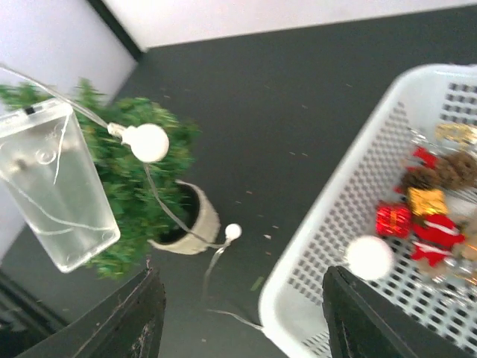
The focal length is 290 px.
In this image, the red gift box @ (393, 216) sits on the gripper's right.
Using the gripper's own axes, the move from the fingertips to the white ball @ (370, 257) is 137 mm to the right, 137 mm down and 172 mm forward.
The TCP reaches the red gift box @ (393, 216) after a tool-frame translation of 169 mm to the right, 106 mm down and 204 mm forward.
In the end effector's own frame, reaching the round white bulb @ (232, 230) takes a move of 12 mm to the left, 195 mm down and 299 mm forward.
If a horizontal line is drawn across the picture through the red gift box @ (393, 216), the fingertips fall below it.
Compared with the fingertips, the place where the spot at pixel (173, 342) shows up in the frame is lower.
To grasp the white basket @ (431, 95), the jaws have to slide right.
